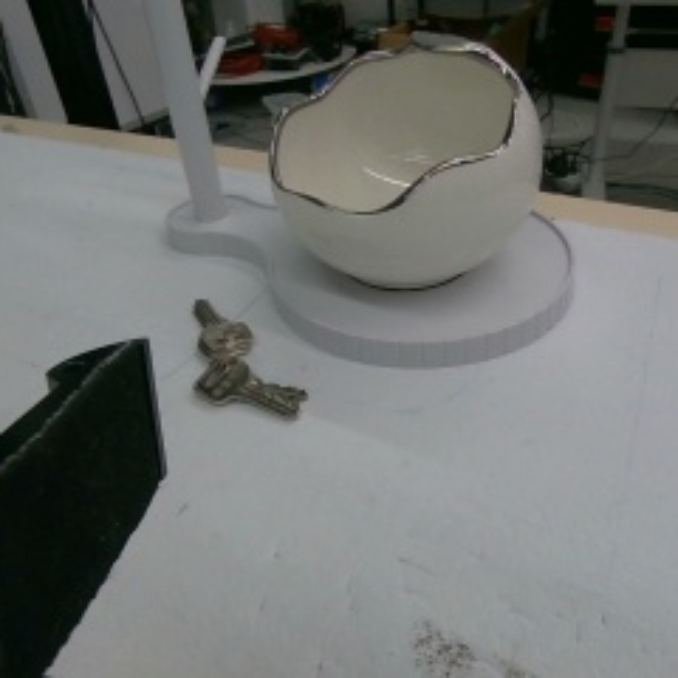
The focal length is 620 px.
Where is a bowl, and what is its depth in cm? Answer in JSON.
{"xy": [408, 156], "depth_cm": 34.9}
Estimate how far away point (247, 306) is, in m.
0.328
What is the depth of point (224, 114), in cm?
275.9
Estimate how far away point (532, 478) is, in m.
0.232
